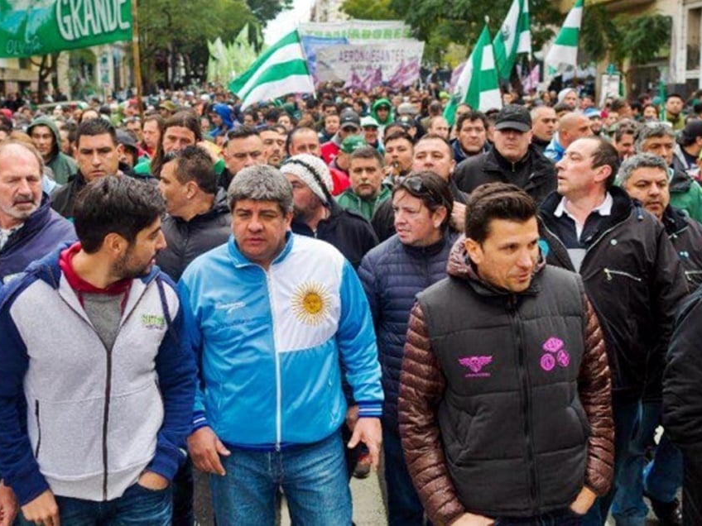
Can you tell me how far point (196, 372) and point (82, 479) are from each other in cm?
54

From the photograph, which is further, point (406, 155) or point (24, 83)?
point (24, 83)

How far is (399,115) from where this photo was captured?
52.1ft

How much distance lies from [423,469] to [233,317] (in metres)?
0.89

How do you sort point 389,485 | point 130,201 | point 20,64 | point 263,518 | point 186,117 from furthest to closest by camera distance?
point 20,64
point 186,117
point 389,485
point 263,518
point 130,201

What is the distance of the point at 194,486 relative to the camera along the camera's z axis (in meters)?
4.85

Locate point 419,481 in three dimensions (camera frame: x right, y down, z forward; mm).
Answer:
(232, 744, 3074)

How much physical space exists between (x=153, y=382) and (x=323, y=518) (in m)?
0.86

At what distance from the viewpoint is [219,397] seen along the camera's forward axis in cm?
338

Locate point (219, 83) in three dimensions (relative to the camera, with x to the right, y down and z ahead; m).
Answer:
(-5.47, -7.47, 37.43)

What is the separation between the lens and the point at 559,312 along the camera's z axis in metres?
3.07

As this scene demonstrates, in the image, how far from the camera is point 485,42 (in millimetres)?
11101

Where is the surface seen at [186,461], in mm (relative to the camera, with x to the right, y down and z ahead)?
(-755, 915, 4121)

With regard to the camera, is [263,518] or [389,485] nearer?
[263,518]

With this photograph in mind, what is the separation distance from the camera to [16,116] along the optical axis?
1774cm

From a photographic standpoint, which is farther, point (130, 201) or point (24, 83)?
point (24, 83)

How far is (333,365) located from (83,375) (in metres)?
1.00

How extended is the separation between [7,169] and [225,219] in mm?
1089

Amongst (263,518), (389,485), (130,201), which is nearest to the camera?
(130,201)

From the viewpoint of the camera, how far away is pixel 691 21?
32.7m

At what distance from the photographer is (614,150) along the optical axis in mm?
4492

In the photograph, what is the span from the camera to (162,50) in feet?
193

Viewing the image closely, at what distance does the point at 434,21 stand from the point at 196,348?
27.7 meters
